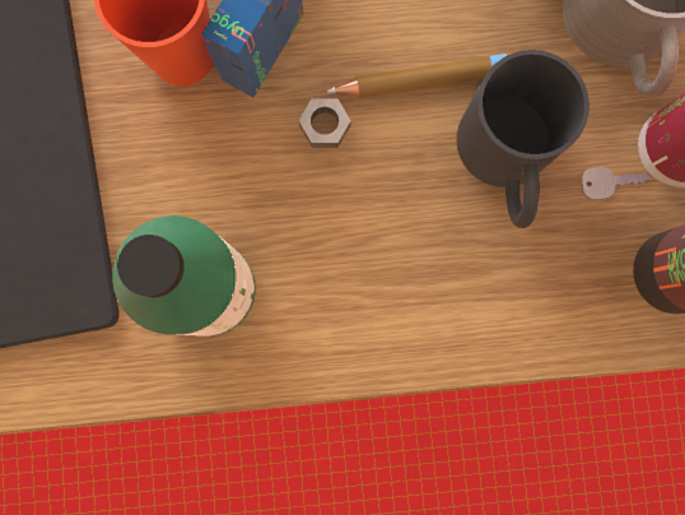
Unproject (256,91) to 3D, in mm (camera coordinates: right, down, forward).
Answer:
(-62, -121, 614)

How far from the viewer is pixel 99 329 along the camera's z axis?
597mm

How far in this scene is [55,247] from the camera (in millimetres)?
595

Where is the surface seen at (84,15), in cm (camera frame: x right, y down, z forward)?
(-19.0, -17.8, 62.4)

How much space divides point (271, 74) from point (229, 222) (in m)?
0.113

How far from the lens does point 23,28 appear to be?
2.002 feet

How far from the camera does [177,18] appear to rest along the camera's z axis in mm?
608

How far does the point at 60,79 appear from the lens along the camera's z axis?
0.607 meters

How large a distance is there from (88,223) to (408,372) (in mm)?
248

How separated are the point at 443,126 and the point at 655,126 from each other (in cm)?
14.6

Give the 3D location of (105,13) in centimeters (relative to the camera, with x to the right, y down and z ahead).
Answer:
(-14.5, -14.9, 51.6)

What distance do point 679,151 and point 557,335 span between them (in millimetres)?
151

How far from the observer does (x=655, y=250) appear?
57.1 centimetres

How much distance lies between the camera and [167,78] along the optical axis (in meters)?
0.598

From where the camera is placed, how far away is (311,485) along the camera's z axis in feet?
4.358

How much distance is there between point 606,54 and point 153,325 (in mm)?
373

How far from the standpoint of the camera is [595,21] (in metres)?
0.576
